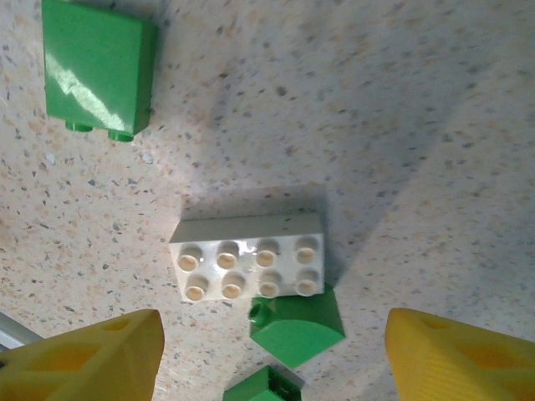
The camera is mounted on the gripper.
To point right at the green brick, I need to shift 2.3 inches to the left and 2.6 inches up.
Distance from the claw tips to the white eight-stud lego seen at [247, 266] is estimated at 1.9 inches.
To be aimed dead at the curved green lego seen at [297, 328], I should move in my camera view down.
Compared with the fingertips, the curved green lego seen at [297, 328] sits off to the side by 0.4 inches to the right.
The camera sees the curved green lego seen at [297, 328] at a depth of 5.5 inches.
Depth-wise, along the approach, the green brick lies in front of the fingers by 1.9 inches.
